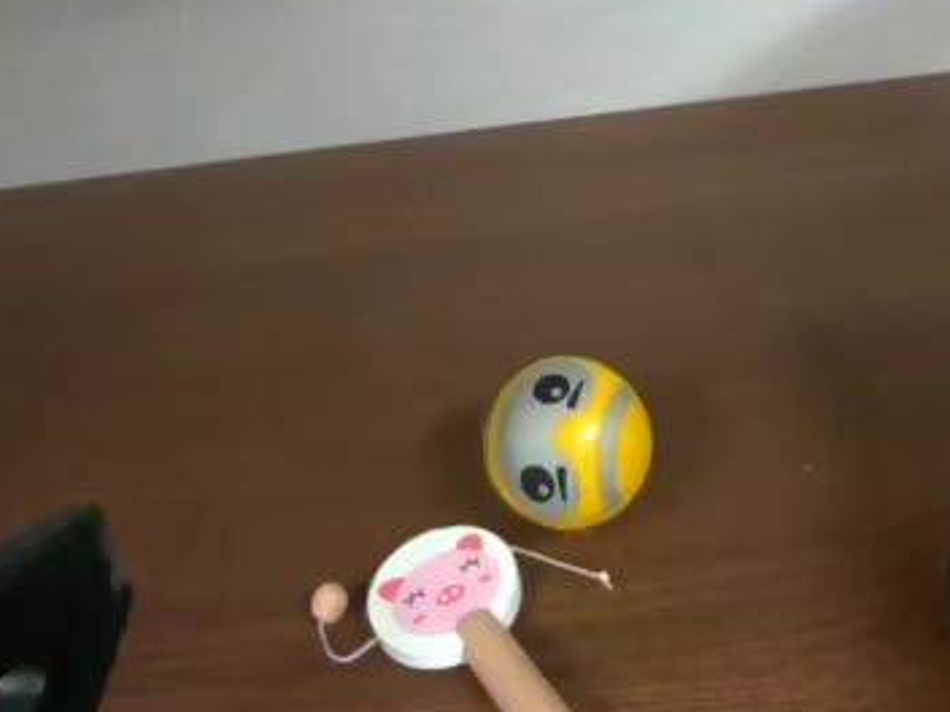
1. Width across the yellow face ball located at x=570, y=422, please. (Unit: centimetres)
approx. 5.5 cm
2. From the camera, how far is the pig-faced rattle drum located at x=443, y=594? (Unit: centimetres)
approx. 28.1 cm
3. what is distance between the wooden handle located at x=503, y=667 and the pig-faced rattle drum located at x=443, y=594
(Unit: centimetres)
approx. 3.5 cm
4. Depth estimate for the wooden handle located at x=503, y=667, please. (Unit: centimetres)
approx. 25.5 cm
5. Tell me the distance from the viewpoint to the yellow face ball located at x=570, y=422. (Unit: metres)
approx. 0.282 m
